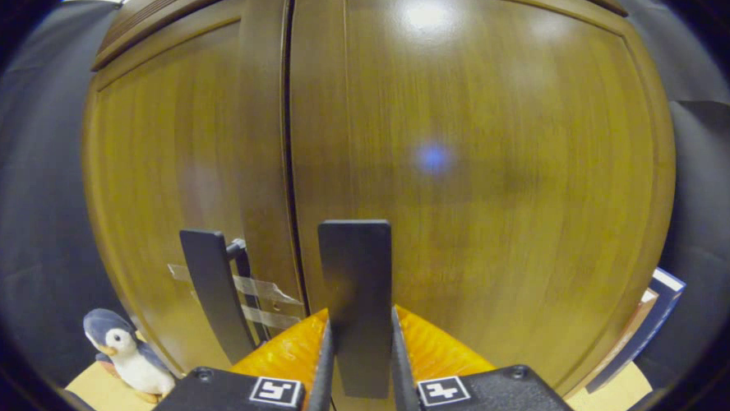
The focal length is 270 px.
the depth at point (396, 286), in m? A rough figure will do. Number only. 0.14
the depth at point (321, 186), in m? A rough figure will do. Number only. 0.14
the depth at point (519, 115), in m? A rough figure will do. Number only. 0.11
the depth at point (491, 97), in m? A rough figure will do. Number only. 0.11
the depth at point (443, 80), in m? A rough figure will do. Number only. 0.11
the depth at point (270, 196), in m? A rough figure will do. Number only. 0.14
